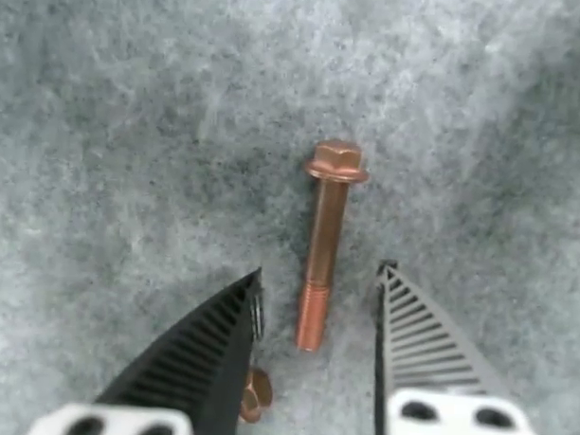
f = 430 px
Q1. which one closer to camera, the spot at pixel (202, 341) or the copper-coloured hex-head bolt at (327, 221)? Reply in plain English.
A1. The spot at pixel (202, 341) is closer.

Q2. Which is the more distant of the spot at pixel (87, 423) and the spot at pixel (156, 246)? Reply in plain English.
A2. That would be the spot at pixel (156, 246).

Q3. how far away is the spot at pixel (160, 299) from the camera in this shot
Reply in plain English.
A3. Roughly 16.0 cm from the viewpoint.

Q4. In three-dimensional space, how far apart are the spot at pixel (223, 39) and the copper-coloured hex-head bolt at (327, 221)? Reply in plain English.
A4. I get 6.6 cm.

Q5. How far does the camera sit from the spot at pixel (97, 383)? Reply in plain English.
A5. That's 17.3 cm.

